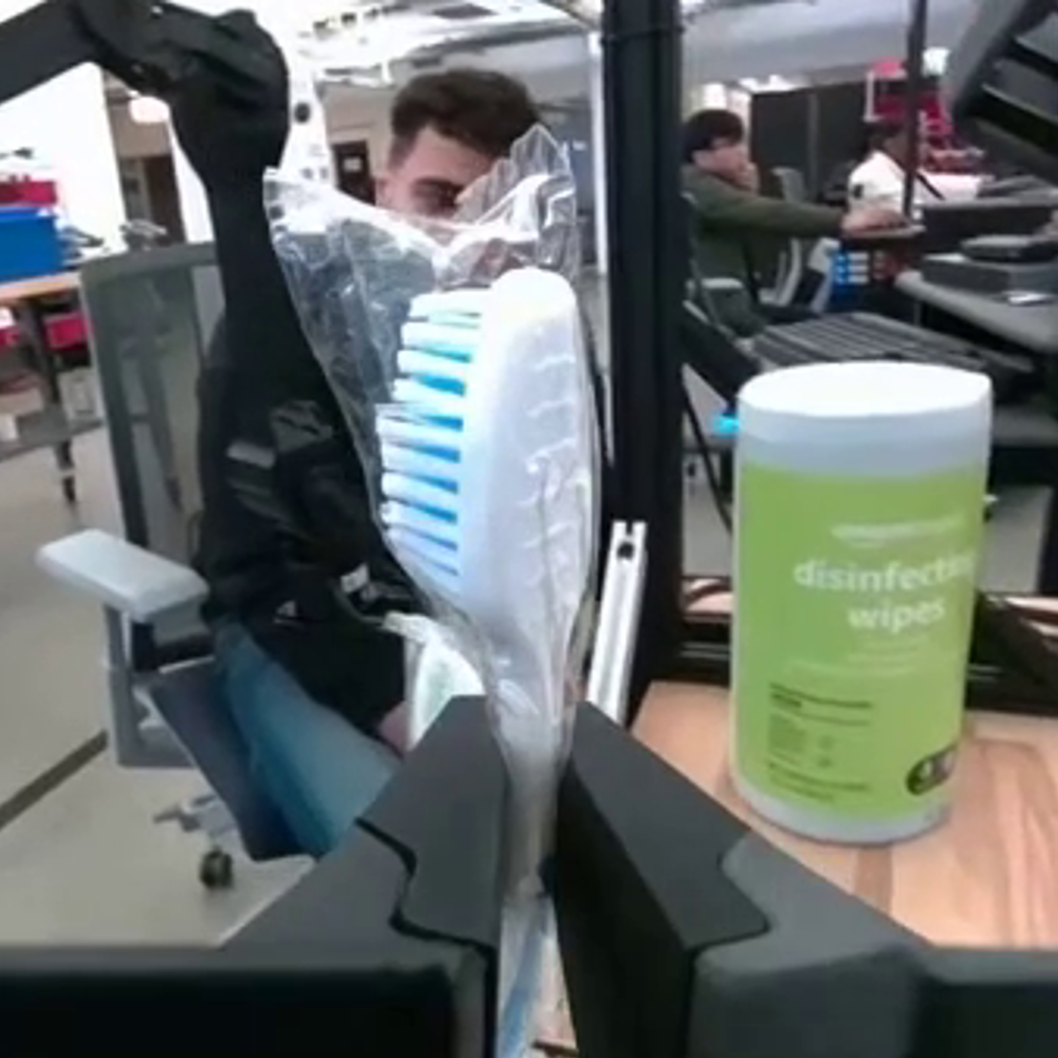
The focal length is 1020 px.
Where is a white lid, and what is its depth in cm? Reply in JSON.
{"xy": [874, 402], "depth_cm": 42.6}
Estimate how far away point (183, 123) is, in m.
0.634
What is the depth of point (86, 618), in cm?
312.3
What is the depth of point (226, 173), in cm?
64.3
